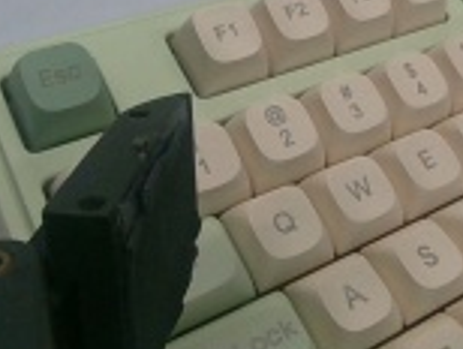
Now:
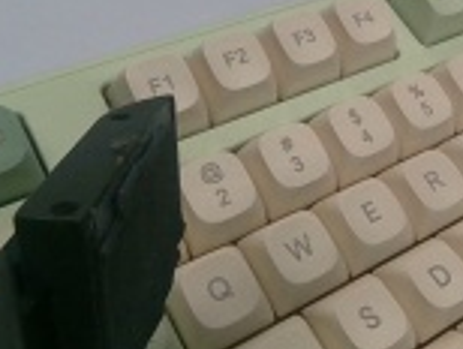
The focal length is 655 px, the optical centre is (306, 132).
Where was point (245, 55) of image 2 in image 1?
[304, 8]
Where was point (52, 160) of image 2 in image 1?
[121, 101]
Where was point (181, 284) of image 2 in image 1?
[248, 220]
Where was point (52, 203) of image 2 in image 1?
on the gripper
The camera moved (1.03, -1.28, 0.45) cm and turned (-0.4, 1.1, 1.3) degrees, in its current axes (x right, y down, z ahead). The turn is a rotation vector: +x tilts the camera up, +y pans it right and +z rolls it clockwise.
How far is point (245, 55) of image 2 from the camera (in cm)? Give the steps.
Same point in image 1: (304, 8)
Lens distortion: small
Without the rotation = (304, 8) rotated by (0.4, -1.1, -1.3) degrees = (289, 3)
Disparity in y = 3 - 55 = -52 px
Pixels from centre = 3 - 132 = -129 px
Depth = (focal length * move down - pixels from centre * move ahead) / disparity = (655 * (-1.28) - (-129) * 0.45) / (-52) = (-838.4 - (-58.05)) / (-52) = -780.35 / (-52) = 15.0 cm
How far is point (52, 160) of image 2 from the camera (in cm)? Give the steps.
Same point in image 1: (121, 101)
Lens distortion: small
Without the rotation = (121, 101) rotated by (0.4, -1.1, -1.3) degrees = (107, 101)
Disparity in y = 101 - 160 = -59 px
Pixels from centre = 101 - 132 = -31 px
Depth = (focal length * move down - pixels from centre * move ahead) / disparity = (655 * (-1.28) - (-31) * 0.45) / (-59) = (-838.4 - (-13.95)) / (-59) = -824.45 / (-59) = 14.0 cm
